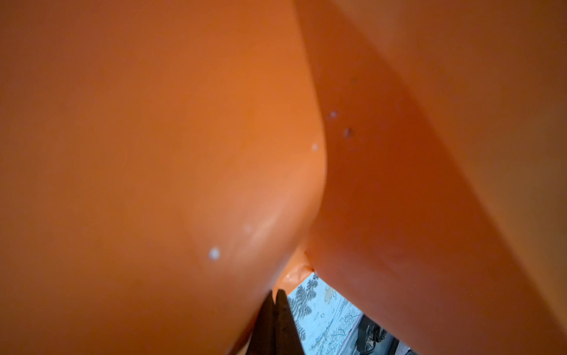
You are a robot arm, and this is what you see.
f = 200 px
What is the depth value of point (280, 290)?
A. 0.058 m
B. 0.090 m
B
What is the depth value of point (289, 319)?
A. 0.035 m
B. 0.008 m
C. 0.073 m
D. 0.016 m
C
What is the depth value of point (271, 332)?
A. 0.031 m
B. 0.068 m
B
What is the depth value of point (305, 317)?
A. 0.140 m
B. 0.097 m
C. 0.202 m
A
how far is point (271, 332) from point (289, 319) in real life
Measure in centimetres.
0.9 cm
